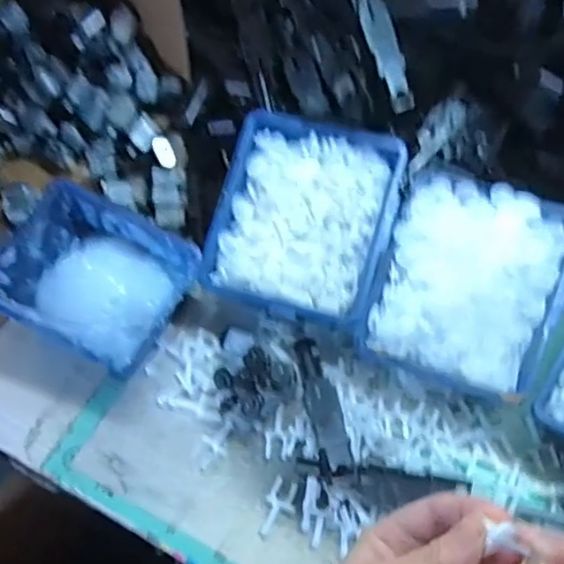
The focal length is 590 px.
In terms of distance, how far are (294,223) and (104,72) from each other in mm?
213

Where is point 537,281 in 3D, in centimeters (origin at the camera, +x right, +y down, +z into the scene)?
(17.1, 0.2, 39.7)

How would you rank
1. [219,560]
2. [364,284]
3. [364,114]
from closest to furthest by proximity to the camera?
[219,560] → [364,284] → [364,114]

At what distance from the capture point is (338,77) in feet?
1.691

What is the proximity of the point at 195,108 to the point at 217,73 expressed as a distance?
32 millimetres

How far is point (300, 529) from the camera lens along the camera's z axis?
15.09 inches

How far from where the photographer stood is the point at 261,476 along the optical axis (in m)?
0.405

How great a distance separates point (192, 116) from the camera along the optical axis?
1.751 ft

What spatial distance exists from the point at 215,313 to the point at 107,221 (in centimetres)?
10.3

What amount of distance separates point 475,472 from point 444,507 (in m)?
0.162

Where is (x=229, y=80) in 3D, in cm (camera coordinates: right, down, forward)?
(-3.8, -15.0, 53.3)

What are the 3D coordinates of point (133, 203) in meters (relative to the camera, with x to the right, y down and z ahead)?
(-0.120, -0.057, 0.536)

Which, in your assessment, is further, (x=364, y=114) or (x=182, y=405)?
(x=364, y=114)

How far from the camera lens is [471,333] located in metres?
0.391

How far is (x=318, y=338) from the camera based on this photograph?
1.485ft

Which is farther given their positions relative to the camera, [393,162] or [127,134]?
[127,134]

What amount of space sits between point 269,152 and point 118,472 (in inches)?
10.29

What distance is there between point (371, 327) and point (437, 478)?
112mm

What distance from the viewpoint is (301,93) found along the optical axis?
1.682 ft

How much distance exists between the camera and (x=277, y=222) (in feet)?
1.489

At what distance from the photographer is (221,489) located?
40.6cm

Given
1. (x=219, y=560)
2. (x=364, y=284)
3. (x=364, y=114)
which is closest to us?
(x=219, y=560)
